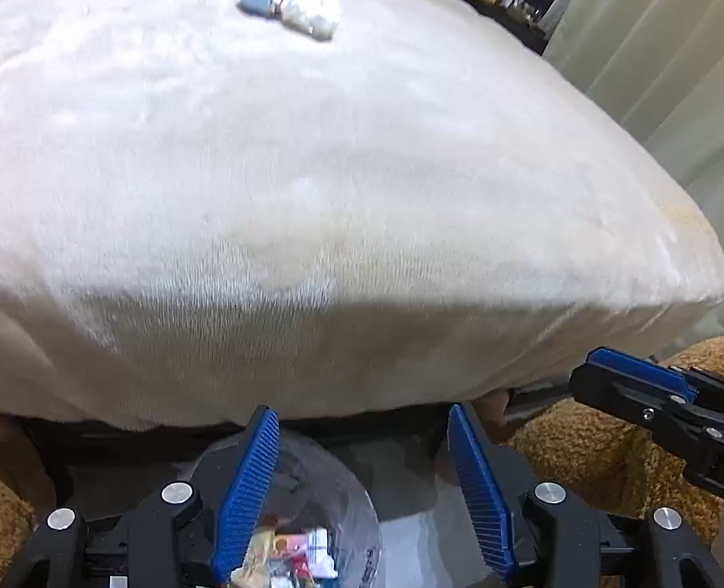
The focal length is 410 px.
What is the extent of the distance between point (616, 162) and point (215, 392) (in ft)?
1.923

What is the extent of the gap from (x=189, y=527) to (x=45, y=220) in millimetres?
150

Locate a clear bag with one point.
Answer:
[356, 543]

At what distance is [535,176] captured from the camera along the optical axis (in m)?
0.318

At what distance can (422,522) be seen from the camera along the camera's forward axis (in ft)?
1.896

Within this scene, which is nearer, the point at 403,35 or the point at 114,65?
the point at 114,65

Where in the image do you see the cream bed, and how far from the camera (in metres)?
(230,169), 0.193 metres

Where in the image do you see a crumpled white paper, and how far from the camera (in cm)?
[313, 10], 33.2 cm

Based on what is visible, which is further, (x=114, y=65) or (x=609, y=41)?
(x=609, y=41)

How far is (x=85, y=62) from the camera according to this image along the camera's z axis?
0.590 feet

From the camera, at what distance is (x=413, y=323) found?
239 mm

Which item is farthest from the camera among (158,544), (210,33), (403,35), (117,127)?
(403,35)

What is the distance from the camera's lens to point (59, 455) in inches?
14.85

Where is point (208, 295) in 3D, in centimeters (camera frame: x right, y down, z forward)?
(-6.9, 0.0, 17.6)

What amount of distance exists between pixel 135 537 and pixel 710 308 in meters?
0.738

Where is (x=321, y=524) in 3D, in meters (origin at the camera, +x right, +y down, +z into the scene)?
(-0.056, 0.310, 0.494)

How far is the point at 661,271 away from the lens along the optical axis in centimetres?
38.4

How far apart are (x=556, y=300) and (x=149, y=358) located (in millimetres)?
275

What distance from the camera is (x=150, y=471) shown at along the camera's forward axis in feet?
1.489

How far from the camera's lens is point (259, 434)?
102 millimetres
